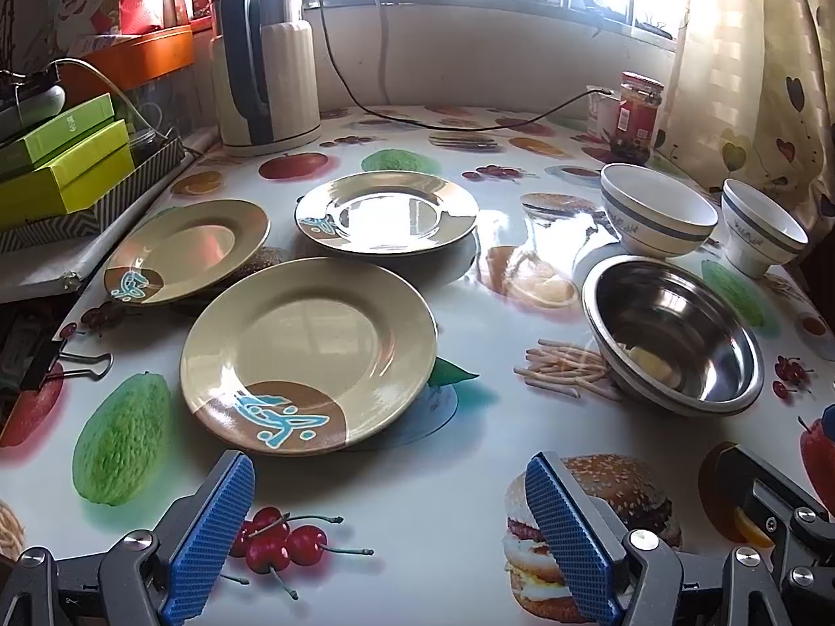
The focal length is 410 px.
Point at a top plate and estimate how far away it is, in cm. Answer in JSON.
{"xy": [372, 211], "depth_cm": 33.5}
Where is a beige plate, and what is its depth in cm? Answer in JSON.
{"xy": [309, 354], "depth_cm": 23.0}
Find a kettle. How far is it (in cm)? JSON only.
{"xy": [262, 53], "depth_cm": 37.7}
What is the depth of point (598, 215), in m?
0.348
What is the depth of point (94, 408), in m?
0.209
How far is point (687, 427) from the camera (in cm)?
18.6
